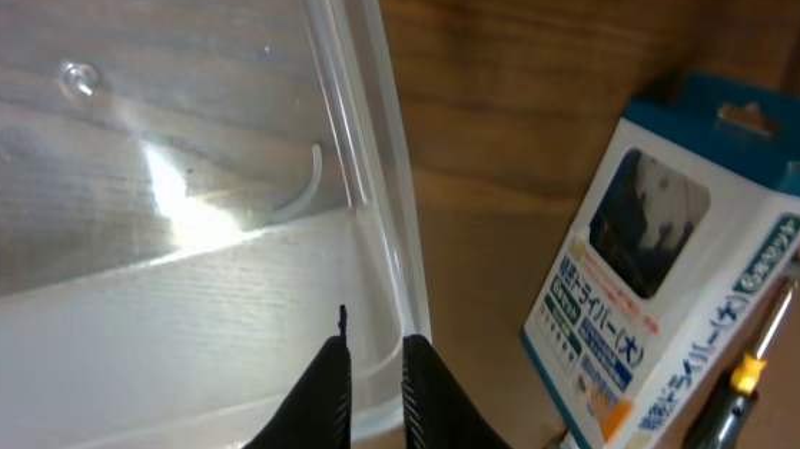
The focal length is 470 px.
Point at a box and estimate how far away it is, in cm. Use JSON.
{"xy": [714, 185], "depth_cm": 14.9}
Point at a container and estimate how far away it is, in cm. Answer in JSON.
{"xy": [168, 196], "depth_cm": 19.2}
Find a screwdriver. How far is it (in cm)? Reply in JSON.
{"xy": [711, 438], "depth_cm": 28.3}
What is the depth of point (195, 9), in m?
0.163
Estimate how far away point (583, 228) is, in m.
0.210
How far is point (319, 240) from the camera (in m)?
0.210
